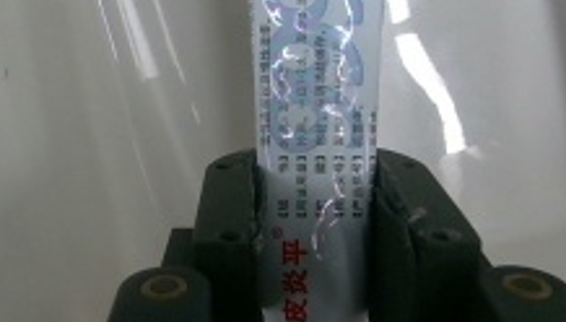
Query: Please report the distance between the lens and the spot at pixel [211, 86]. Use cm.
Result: 17
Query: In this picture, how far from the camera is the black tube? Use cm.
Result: black tube not visible
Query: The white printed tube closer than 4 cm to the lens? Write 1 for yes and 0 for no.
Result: 0
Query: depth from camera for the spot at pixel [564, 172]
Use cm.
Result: 18
